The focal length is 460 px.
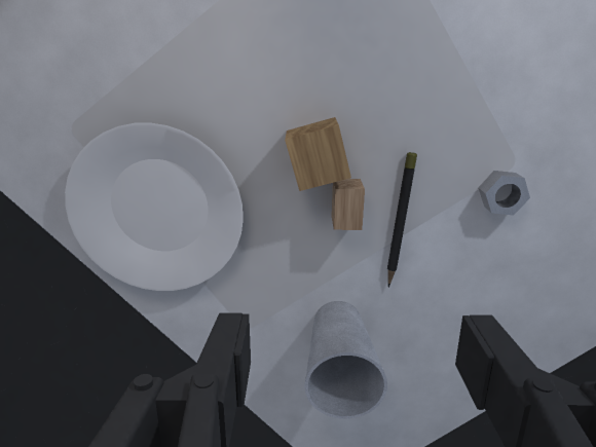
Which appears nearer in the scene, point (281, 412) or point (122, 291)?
point (122, 291)

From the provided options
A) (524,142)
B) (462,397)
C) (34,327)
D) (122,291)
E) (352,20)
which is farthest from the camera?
(34,327)

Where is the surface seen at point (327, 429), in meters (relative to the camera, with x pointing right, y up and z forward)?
(0.038, -0.264, 0.590)

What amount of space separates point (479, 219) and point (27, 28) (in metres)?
0.475

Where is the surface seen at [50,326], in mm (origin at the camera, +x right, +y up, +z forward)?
(-740, -307, 1369)

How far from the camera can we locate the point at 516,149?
460 mm

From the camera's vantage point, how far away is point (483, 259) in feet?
1.649

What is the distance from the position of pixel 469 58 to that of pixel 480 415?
1.365 meters

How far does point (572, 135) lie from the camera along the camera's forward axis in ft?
1.491

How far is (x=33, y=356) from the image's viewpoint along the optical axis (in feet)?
4.621

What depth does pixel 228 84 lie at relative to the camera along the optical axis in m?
0.439

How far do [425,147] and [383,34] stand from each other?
114 millimetres

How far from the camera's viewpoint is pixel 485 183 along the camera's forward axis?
1.529 feet

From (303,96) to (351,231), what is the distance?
5.84 inches

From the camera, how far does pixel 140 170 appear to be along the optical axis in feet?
1.527

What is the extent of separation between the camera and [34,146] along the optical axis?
0.462 metres

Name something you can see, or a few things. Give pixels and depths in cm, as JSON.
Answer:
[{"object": "nut", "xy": [512, 199], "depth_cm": 46.7}, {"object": "plate", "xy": [153, 207], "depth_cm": 47.9}, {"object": "block", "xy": [318, 154], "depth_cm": 41.3}, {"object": "pen", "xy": [401, 214], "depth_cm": 47.4}]

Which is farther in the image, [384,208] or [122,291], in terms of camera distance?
[122,291]
